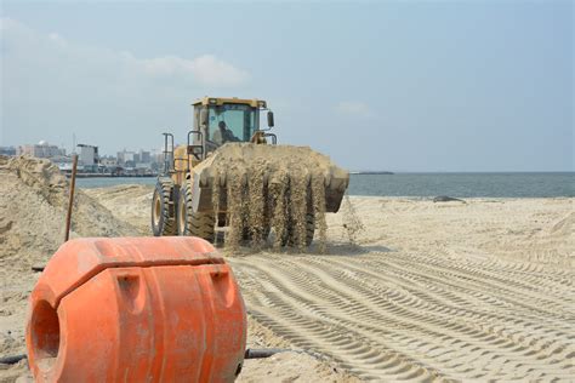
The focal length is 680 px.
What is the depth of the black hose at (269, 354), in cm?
458.2
